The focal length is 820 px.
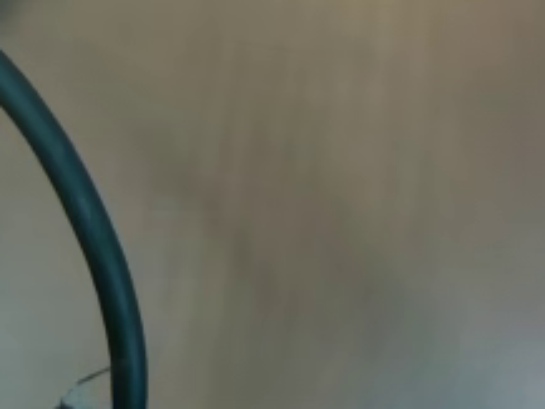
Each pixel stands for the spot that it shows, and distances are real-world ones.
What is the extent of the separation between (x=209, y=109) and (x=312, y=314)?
6.2 centimetres

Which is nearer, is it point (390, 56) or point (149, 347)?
point (149, 347)

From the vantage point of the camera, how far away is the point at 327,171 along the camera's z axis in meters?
0.23

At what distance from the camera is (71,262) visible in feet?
0.69

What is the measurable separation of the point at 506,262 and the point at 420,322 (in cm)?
3.0

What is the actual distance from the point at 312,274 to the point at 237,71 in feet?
0.20

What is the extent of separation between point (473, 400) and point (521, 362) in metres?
0.02

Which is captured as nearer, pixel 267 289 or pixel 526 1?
pixel 267 289

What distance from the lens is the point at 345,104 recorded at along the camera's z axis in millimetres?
233

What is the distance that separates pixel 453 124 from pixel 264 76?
5.5cm

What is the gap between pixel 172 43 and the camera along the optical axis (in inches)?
8.86

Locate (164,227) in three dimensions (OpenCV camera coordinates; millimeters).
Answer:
(-29, 6, 216)

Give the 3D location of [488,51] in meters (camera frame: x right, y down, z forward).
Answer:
(0.061, -0.044, 0.245)

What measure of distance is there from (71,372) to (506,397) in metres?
0.11

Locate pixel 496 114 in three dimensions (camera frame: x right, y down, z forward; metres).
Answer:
(0.062, -0.026, 0.242)

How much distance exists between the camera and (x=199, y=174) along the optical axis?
0.22 meters

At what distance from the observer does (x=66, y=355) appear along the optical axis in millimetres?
206

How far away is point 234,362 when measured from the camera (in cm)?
21.5

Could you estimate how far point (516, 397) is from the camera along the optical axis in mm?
229

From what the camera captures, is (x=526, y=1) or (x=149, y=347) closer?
(x=149, y=347)

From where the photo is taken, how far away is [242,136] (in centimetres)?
22.5
